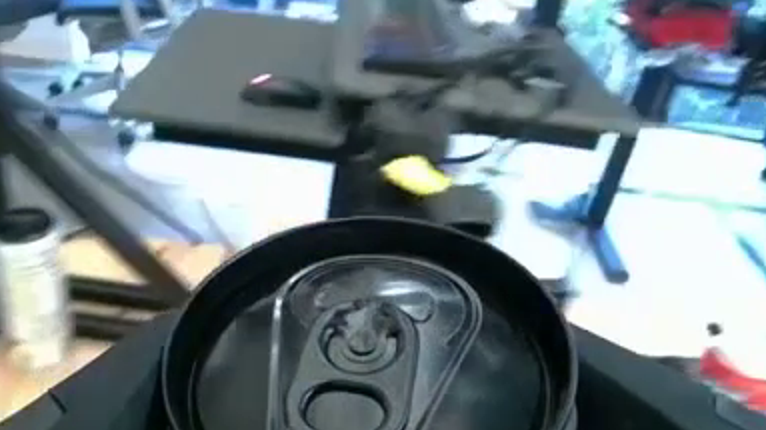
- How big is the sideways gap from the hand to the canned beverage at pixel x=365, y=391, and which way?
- 0.4cm left, more or less.
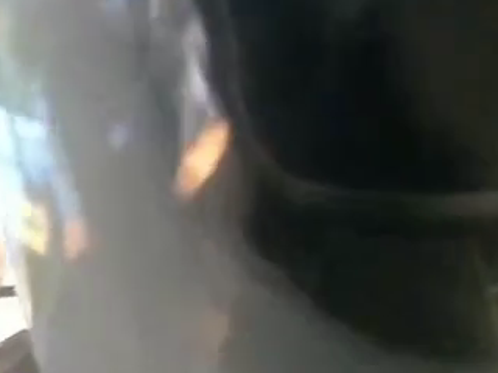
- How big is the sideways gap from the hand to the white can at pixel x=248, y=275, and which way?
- 0.8cm left, more or less.
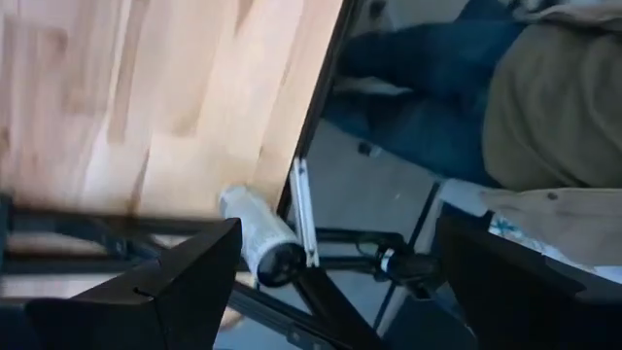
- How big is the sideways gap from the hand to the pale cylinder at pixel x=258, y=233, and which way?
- 6.7cm left, more or less.
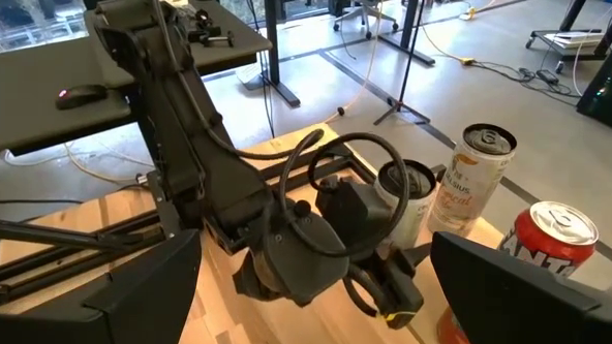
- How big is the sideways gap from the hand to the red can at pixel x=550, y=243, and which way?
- 23.0cm right, more or less.
